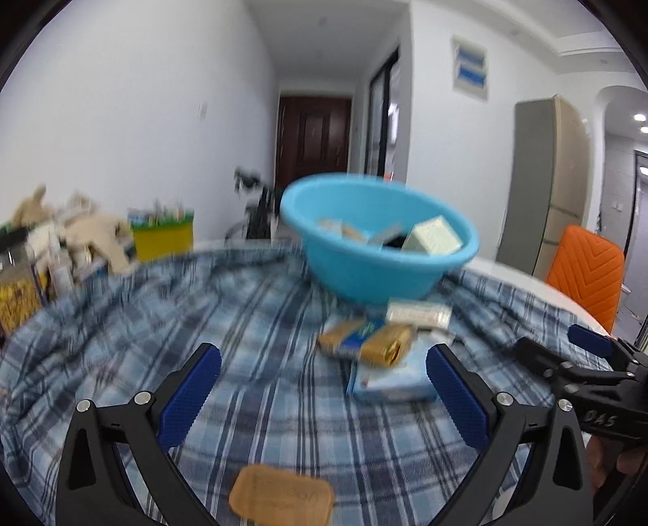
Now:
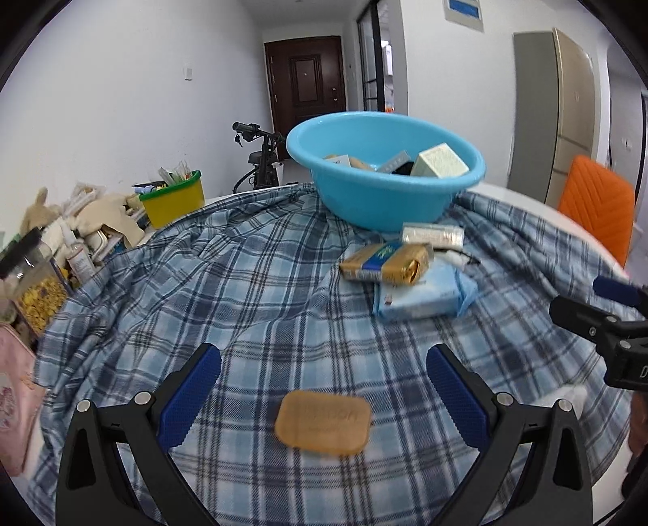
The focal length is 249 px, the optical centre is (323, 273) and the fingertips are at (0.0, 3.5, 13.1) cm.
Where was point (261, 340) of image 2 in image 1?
[226, 404]
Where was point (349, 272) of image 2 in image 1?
[326, 347]
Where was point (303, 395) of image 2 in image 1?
[263, 469]
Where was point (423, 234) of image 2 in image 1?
[408, 313]
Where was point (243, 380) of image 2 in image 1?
[202, 442]
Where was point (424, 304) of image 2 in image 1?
[402, 387]
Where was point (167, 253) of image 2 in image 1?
[145, 293]
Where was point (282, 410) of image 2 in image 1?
[239, 481]
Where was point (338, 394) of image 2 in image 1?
[300, 472]
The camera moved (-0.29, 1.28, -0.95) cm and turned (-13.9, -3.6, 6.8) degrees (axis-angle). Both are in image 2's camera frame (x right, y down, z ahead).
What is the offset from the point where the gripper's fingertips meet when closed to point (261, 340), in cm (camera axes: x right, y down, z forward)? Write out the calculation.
Same point in image 1: (226, 404)
Lens distortion: too large to triangulate
Depth by eye ~ 20.7 cm
Right of the camera ~ -5.4 cm
Down from the camera ~ 5.8 cm
From the fingertips = (right, down, depth) - fingertips = (-5.4, 5.8, 20.7) - (0.0, 3.5, 13.1) = (-5.4, 2.3, 7.6) cm
Would the fingertips close on that exact spot? no
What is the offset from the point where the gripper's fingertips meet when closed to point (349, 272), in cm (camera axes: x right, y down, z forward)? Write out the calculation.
Same point in image 1: (326, 347)
Lens distortion: too large to triangulate
Depth by eye ~ 25.9 cm
Right of the camera = (x - centre x) * depth / focal length = (349 - 323) * 25.9 / 249 = 2.7 cm
Down from the camera = (y - centre y) * depth / focal length = (272 - 273) * 25.9 / 249 = -0.1 cm
From the fingertips = (right, down, depth) - fingertips = (2.7, -0.1, 25.9) - (0.0, 3.5, 13.1) = (2.7, -3.6, 12.8) cm
Would the fingertips close on that exact spot? no
